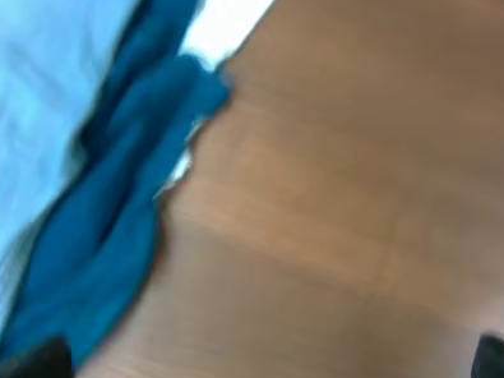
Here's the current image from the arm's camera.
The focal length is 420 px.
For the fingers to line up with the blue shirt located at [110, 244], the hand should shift 13 cm left.
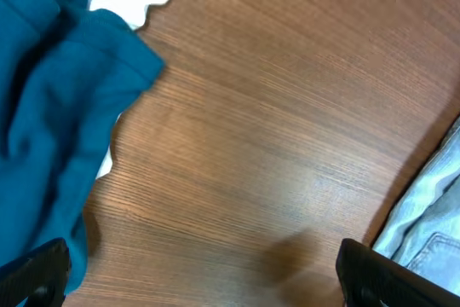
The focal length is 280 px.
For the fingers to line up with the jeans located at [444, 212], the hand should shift 28 cm right.
